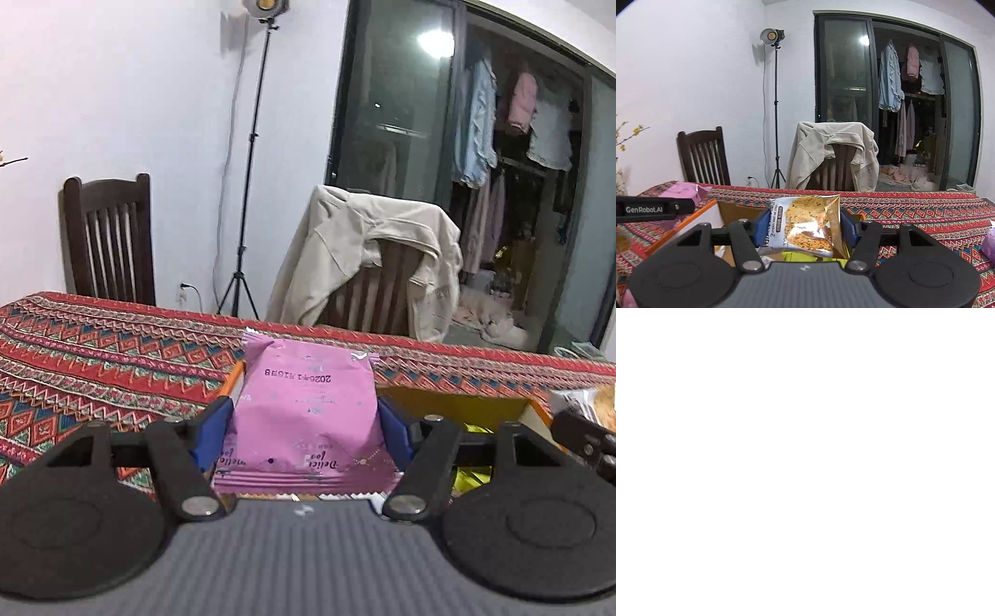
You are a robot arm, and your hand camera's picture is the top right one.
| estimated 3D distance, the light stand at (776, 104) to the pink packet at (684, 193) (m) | 1.6 |
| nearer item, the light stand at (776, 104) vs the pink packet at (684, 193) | pink packet |
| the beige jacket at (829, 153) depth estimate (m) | 1.1 |
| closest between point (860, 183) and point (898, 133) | point (860, 183) |
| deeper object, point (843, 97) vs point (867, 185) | point (843, 97) |
